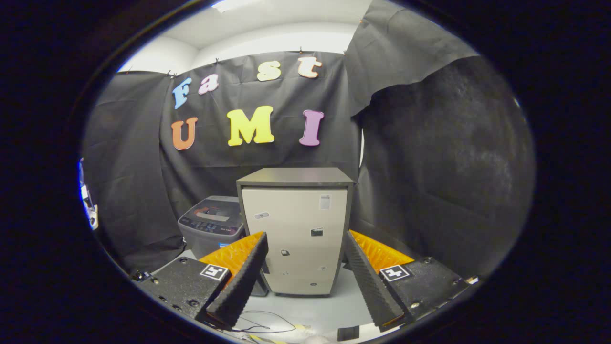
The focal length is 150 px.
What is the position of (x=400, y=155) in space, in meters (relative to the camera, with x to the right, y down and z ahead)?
(0.412, -0.094, 0.607)

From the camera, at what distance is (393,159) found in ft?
2.19

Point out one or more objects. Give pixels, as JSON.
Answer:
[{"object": "pale grey floor", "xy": [324, 308]}, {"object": "small dark block", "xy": [347, 333]}, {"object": "black cloth wall", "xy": [444, 167]}, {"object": "thin dark cable", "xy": [275, 332]}, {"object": "white ceiling", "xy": [267, 28]}]

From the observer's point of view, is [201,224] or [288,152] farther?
[288,152]

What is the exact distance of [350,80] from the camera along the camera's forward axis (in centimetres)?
89.3

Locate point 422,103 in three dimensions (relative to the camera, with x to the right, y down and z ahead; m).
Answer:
(0.416, -0.296, 0.388)

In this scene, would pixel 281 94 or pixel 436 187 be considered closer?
pixel 436 187

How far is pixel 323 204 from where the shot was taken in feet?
1.57

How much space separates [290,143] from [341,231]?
767mm

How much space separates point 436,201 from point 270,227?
24.04 inches

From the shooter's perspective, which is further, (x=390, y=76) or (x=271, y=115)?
(x=271, y=115)

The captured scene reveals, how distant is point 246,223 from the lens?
0.49 m

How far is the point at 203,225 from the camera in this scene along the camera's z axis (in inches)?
20.84

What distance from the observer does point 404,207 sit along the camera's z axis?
1.966 ft

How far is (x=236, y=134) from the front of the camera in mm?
1000

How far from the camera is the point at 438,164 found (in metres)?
0.38

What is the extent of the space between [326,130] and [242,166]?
0.69 m

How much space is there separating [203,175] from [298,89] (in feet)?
3.53
